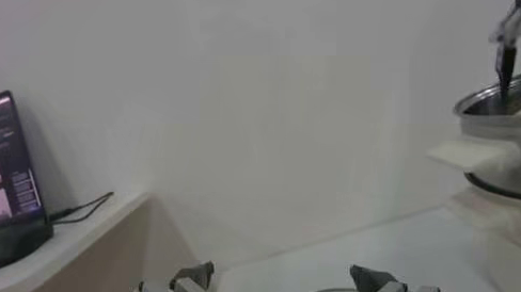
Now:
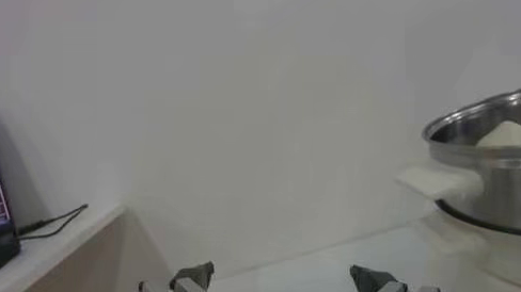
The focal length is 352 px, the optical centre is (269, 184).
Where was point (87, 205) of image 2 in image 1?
[112, 192]
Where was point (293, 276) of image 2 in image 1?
[317, 260]
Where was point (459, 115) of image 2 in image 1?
[492, 91]
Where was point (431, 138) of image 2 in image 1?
[464, 112]
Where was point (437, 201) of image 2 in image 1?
[467, 176]
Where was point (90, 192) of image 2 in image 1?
[117, 179]
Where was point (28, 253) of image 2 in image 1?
[59, 237]
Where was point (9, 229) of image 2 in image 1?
[40, 215]
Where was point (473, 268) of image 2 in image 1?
[508, 243]
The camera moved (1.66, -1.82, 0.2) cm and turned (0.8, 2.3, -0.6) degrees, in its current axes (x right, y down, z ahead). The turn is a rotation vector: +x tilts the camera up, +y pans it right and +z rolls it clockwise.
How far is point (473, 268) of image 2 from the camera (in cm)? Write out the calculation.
Match in image 1: (508, 243)
Lens distortion: small
Corrected for the turn = (508, 243) rotated by (-0.8, -2.3, 0.6) degrees = (488, 249)
Disparity in y = 249 - 268 = -19 px
Pixels from centre = 249 - 184 = 65 px
Depth = (focal length * move down - pixels from centre * move ahead) / disparity = (352 * (-1.82) - 65 * 0.2) / (-19) = (-640.64 - 13) / (-19) = -653.64 / (-19) = 34.4 cm
